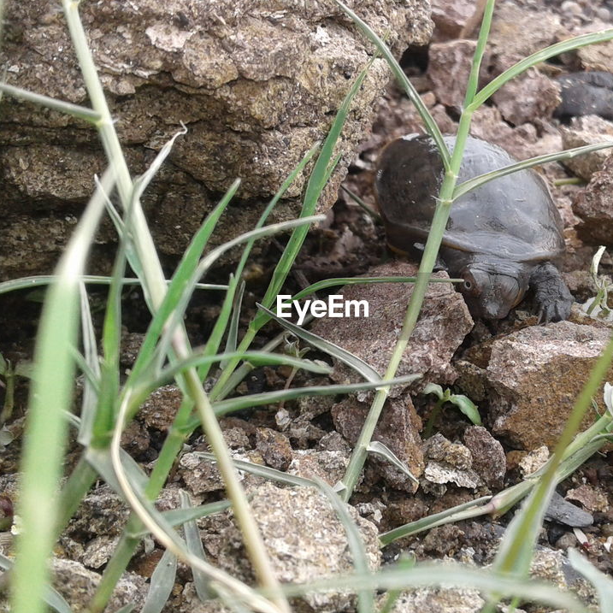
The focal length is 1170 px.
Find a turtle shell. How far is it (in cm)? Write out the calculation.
Location: (476, 212)
Opposite edges: (378, 173), (562, 232)
Span in the image = sqrt((562 - 378)^2 + (232 - 173)^2) = 193 px
Physical span ≈ 14.2 cm
Depth = focal length * physical span / span in the image = 1170 * 14.2 / 193 = 86.1 cm
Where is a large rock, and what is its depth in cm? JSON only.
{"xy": [557, 379], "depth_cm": 65.0}
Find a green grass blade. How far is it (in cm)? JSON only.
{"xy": [583, 42], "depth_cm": 53.4}
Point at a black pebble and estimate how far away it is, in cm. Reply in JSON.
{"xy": [586, 95], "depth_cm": 93.4}
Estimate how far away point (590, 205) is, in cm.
78.3
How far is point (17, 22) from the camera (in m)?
0.589
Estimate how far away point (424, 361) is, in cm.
64.8
